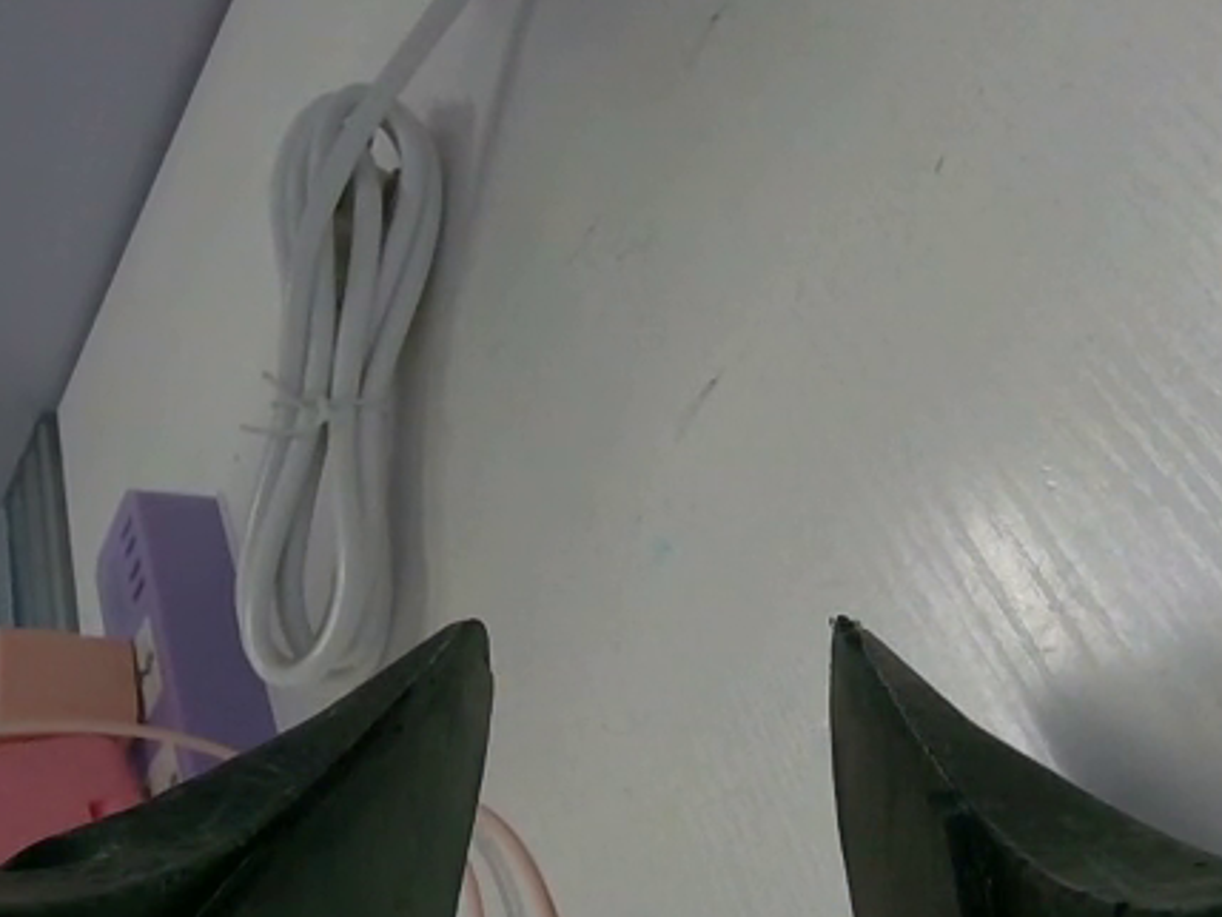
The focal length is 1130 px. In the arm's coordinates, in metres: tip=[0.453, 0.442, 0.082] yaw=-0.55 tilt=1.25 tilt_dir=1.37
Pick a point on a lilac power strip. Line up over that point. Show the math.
Lilac power strip: pixel (163, 565)
Spot straight below the gripper: (931, 676)
Gap right in the picture ≈ -0.304 m
Gap up in the picture ≈ 0.053 m
Picture right, in the arm's axes = (cos(yaw), sin(yaw)) = (cos(-0.55), sin(-0.55)) = (0.853, -0.523)
Picture up, in the arm's axes = (-sin(yaw), cos(yaw)) = (0.523, 0.853)
Move = gap right × picture right + gap up × picture up = -0.304 × (0.853, -0.523) + 0.053 × (0.523, 0.853) = (-0.232, 0.204) m
Target = tip + move = (0.453, 0.442) + (-0.232, 0.204) = (0.221, 0.646) m
Distance to move = √((-0.232)² + 0.204²) = 0.309 m
Lined up before the move (within 0.02 m)? 0.309 ≥ 0.02, so no
